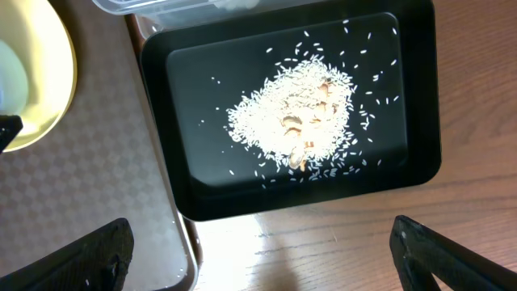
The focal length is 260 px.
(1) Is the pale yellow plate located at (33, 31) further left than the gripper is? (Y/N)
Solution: Y
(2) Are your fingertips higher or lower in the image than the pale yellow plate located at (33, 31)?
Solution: lower
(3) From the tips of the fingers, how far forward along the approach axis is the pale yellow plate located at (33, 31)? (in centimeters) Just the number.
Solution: 21.7
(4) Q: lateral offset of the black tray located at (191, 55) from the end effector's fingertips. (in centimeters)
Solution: left 7.0
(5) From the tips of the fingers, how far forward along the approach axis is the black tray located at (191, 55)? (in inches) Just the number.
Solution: 8.6
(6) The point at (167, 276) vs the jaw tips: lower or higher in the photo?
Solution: lower
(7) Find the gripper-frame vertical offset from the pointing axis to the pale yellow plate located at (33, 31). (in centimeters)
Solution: up 6.6
